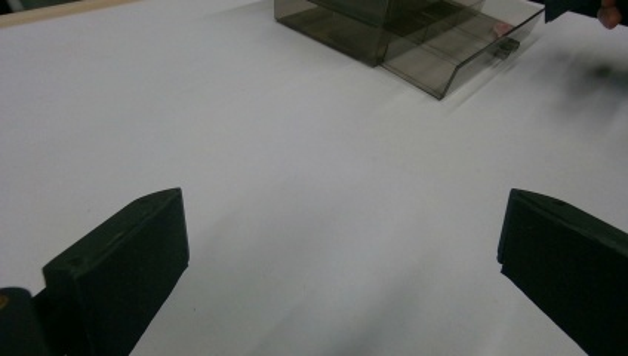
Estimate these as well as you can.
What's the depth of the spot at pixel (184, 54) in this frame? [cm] 29 centimeters.
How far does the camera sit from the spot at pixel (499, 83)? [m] Maybe 0.30 meters.
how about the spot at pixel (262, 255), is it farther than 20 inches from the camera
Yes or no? No
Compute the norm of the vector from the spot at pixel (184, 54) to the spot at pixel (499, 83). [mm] I'd say 289 millimeters.
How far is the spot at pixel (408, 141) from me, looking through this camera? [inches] Its depth is about 9 inches.
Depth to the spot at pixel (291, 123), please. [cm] Roughly 23 centimeters from the viewpoint.
